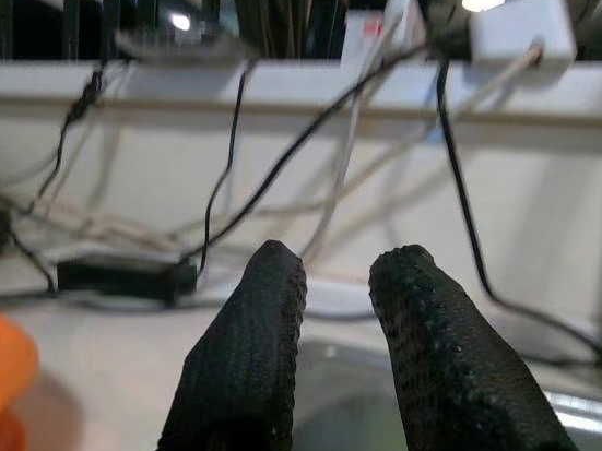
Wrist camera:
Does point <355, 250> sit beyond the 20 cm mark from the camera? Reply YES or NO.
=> YES.
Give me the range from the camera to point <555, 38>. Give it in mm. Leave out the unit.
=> 307
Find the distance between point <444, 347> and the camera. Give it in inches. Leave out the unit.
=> 2.5
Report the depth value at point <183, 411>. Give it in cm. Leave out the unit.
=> 6.1
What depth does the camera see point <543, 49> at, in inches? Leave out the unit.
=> 12.2
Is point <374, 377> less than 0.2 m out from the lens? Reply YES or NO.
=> NO.
